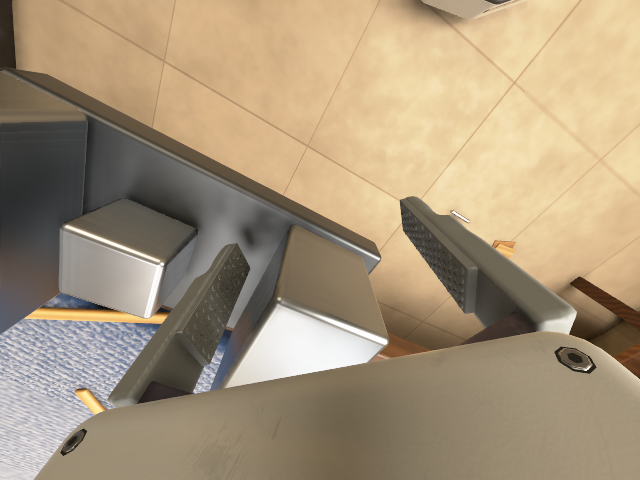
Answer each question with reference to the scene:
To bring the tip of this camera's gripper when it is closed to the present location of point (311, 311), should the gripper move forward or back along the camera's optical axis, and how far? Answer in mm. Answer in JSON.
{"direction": "back", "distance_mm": 52}

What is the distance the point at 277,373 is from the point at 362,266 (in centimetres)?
8.0

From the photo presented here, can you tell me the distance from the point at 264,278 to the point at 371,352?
0.260 ft

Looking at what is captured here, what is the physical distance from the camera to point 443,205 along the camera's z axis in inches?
37.14

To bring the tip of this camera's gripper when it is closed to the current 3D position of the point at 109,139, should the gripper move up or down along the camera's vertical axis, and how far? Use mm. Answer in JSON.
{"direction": "up", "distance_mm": 55}

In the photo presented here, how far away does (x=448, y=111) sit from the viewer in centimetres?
77.7

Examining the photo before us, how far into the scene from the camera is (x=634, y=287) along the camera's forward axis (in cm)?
118.0

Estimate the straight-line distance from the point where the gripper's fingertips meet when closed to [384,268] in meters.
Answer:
1.010

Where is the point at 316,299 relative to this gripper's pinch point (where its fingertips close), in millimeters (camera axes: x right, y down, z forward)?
(-1, 28, -46)

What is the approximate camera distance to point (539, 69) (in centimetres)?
72.4

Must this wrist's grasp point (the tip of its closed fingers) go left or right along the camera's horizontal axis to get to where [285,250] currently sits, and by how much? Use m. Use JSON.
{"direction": "left", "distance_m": 0.018}

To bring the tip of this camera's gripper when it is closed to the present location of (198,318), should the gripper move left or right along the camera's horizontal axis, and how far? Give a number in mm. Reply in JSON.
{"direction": "left", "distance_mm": 52}

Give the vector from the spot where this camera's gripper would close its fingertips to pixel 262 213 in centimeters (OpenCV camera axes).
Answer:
(-3.8, -1.6, 0.4)

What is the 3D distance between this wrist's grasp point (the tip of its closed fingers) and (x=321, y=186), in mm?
779

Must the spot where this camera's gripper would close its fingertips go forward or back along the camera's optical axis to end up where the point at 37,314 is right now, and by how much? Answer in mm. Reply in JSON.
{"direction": "forward", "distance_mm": 73}

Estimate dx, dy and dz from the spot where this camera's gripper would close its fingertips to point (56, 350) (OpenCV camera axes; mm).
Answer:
(-296, 126, 108)

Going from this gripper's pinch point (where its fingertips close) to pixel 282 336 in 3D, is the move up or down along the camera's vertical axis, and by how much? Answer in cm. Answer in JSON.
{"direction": "down", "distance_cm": 4.5}

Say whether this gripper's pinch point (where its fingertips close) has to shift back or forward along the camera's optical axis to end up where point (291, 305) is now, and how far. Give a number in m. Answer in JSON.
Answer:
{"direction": "back", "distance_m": 0.054}

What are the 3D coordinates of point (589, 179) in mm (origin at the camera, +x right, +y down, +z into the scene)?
(1071, -241, 900)

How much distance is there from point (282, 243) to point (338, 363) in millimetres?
74
